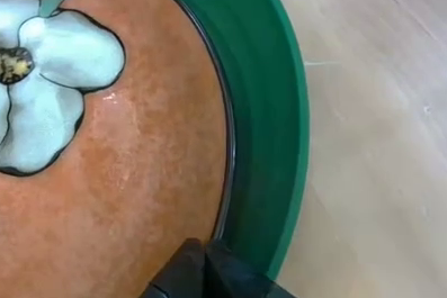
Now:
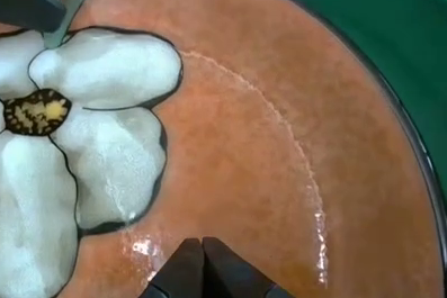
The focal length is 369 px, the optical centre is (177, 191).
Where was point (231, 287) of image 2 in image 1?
on the gripper
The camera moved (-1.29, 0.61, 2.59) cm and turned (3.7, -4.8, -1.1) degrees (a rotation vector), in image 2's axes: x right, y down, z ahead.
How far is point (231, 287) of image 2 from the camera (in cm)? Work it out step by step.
Same point in image 1: it moves with the camera, so can't triangulate
Depth by eye ≈ 7.4 cm
